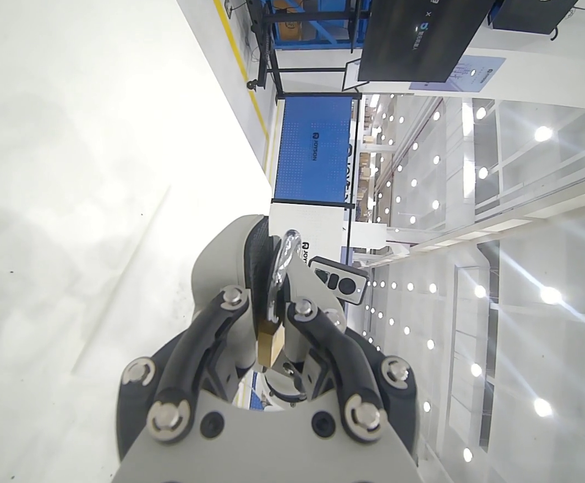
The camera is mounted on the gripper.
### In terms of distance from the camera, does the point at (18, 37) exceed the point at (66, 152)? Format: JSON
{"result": false}

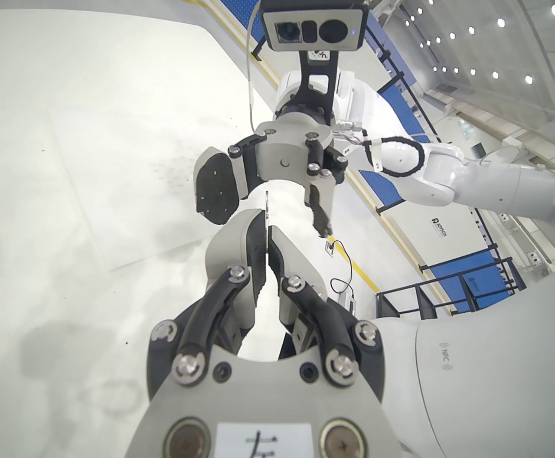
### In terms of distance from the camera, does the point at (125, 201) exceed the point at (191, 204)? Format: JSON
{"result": false}

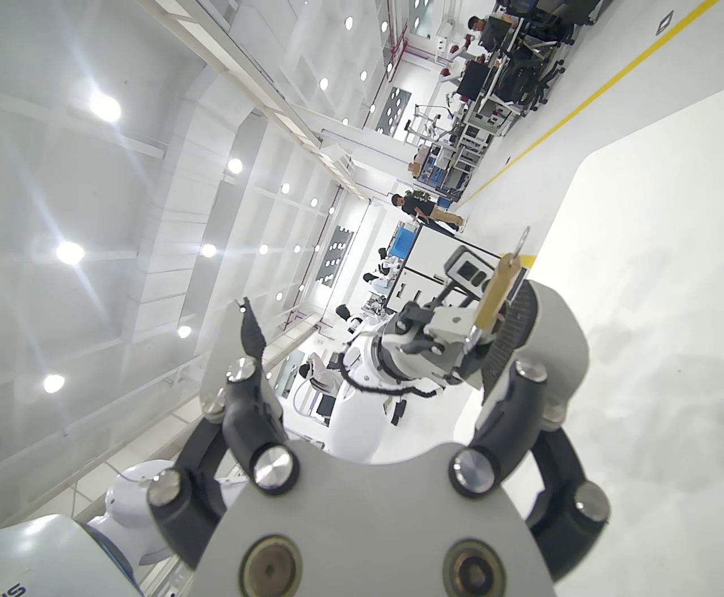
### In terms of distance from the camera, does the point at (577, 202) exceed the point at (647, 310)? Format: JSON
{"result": true}

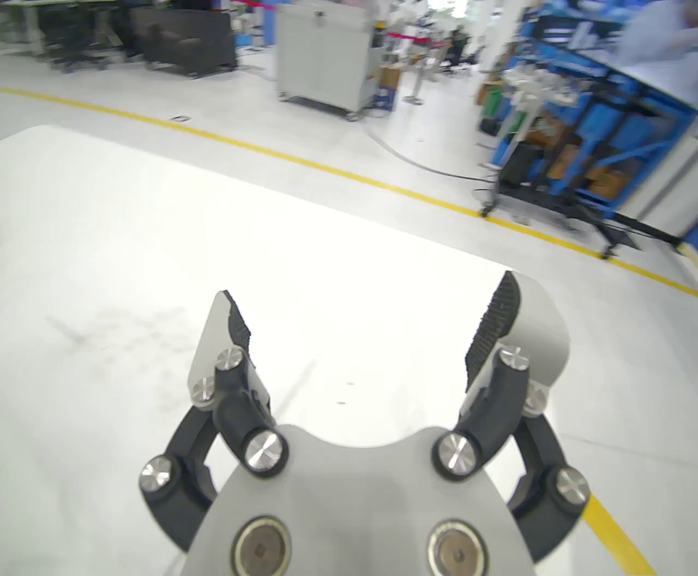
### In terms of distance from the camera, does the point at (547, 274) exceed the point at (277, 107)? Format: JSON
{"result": false}

